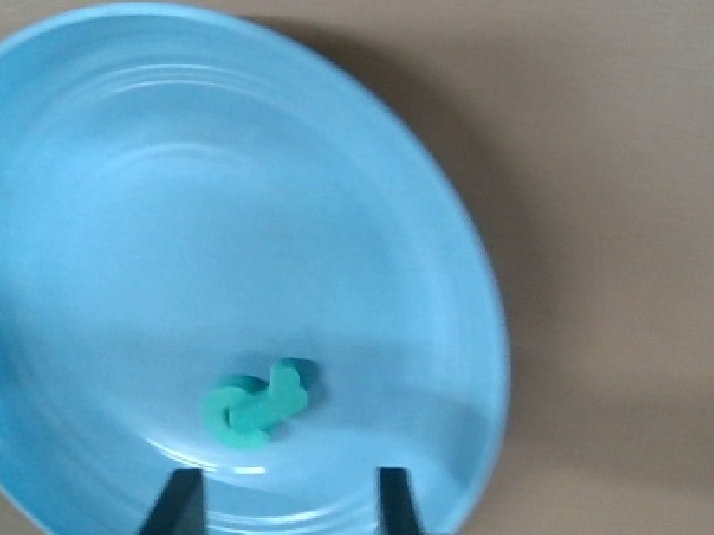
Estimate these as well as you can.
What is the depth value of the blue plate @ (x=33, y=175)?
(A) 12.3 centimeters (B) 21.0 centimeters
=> B
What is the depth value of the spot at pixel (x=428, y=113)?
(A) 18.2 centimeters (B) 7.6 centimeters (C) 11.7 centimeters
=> A
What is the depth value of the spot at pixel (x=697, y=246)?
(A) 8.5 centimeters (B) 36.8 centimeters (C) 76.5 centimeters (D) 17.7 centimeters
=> D
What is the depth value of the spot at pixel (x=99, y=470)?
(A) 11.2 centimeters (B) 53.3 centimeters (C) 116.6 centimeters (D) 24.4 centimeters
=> D
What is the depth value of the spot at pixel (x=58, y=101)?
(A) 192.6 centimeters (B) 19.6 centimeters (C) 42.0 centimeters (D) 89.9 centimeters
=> B
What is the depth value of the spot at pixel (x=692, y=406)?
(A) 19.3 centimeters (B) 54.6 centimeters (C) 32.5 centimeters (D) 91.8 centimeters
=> A
